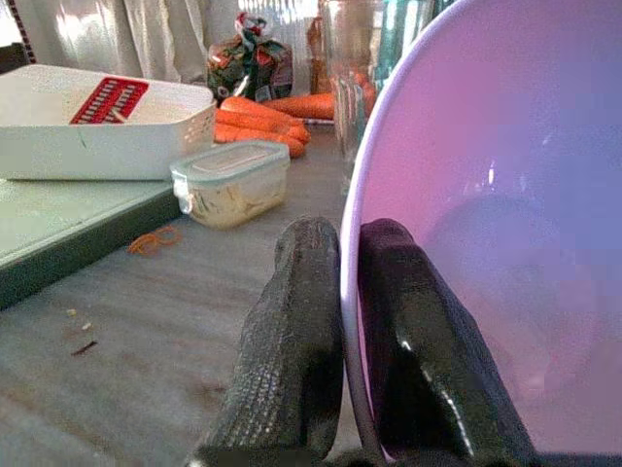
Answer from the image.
The distance between the lens and the bowl near (486,195) is 12.8 centimeters.
The segment joining the bowl near (486,195) and point (328,317) has a length of 9.0 centimeters.
Relative to the camera, point (205,143) is deeper than point (172,232) by 5.8 centimeters.
The real-world distance between point (342,75) and point (354,279) is approximately 25.3 centimeters.
